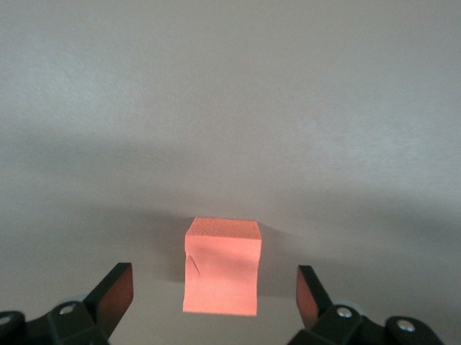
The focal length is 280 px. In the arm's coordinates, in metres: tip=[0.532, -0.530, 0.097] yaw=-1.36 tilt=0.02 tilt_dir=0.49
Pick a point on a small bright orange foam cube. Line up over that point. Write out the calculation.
Small bright orange foam cube: at (222, 267)
Going straight down, the gripper lands at: (219, 252)
Gap right in the image ~ 0.002 m
Gap up in the image ~ -0.011 m
Image right, in the arm's axes = (cos(yaw), sin(yaw)) = (cos(-1.36), sin(-1.36)) = (0.209, -0.978)
Image up, in the arm's axes = (-sin(yaw), cos(yaw)) = (0.978, 0.209)
Move = gap right * image right + gap up * image up = 0.002 * (0.209, -0.978) + (-0.011) * (0.978, 0.209) = (-0.010, -0.004) m
Goal = tip + move = (0.532, -0.530) + (-0.010, -0.004) = (0.522, -0.534) m
Distance to move = sqrt((-0.010)**2 + (-0.004)**2) = 0.011 m
Lined up already (within 0.02 m)? 0.011 < 0.02, so yes
